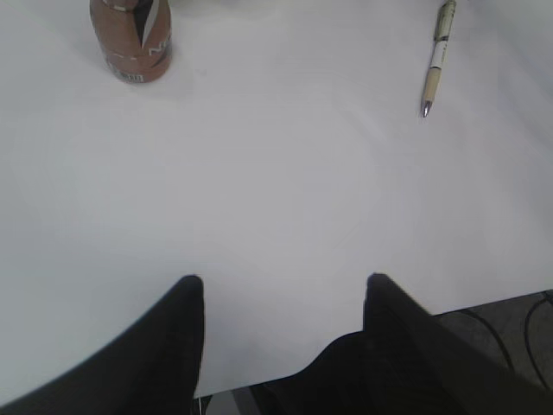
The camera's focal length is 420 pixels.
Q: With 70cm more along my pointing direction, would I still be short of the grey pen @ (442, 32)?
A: No
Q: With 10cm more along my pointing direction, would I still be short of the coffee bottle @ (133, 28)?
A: Yes
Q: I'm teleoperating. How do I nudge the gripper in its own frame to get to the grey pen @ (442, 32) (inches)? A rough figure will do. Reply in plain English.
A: The hand-frame displacement from the fingertips to the grey pen @ (442, 32) is 7in right, 3in up and 15in forward.
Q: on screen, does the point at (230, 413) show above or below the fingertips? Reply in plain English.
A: In the picture, the point at (230, 413) is below the fingertips.
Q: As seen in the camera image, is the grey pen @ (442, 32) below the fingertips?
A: No.
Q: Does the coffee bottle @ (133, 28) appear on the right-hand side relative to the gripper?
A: No
